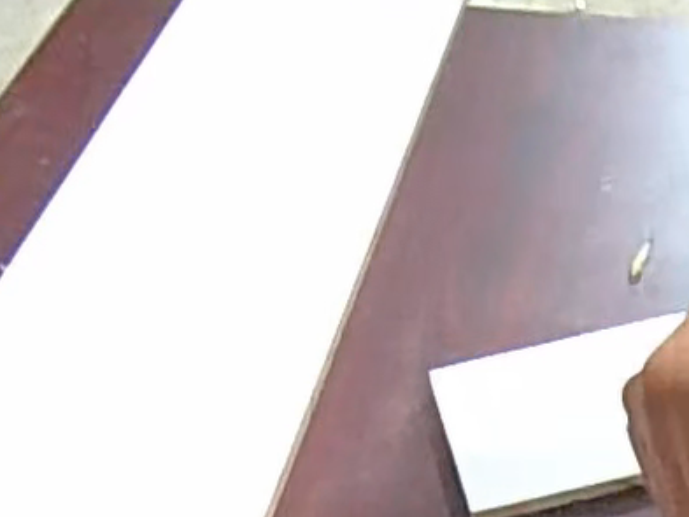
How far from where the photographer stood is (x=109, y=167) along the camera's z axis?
1.178 metres

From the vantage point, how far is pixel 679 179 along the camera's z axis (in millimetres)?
1132

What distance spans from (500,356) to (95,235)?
0.414 metres

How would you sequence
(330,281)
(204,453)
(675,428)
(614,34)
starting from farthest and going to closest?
(614,34) → (330,281) → (204,453) → (675,428)

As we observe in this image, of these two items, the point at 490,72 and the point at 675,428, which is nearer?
the point at 675,428

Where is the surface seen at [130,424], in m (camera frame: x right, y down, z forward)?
(-0.181, 0.141, 0.981)

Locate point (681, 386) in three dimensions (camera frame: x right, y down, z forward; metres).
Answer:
(0.105, 0.040, 0.351)

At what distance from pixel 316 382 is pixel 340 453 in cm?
7.4

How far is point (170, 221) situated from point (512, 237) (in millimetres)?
333

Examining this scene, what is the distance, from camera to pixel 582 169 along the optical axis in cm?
115.6

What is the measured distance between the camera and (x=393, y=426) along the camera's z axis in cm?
96.0

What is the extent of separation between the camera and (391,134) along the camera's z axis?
120.9 cm

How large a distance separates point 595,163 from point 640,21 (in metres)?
0.271

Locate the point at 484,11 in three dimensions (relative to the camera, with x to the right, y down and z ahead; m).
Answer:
(0.169, -0.297, 1.380)

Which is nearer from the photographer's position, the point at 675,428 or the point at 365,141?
the point at 675,428

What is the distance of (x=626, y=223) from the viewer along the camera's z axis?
3.609 feet

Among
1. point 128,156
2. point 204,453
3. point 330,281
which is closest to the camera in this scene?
point 204,453

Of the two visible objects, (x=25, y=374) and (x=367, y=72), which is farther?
(x=367, y=72)

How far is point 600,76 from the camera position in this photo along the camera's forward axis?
49.70 inches

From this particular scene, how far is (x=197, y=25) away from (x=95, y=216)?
1.029 ft

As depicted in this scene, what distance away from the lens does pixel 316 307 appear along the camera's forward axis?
3.430 ft

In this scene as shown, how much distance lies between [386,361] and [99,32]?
664mm

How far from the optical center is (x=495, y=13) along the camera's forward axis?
54.16 inches
